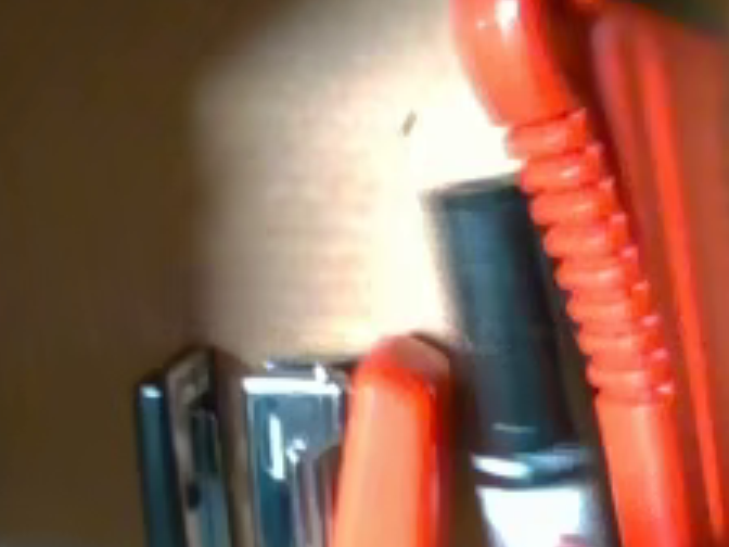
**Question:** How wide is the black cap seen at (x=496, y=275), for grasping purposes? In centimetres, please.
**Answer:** 1.2 centimetres

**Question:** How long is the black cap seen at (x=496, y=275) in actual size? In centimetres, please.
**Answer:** 3.2 centimetres

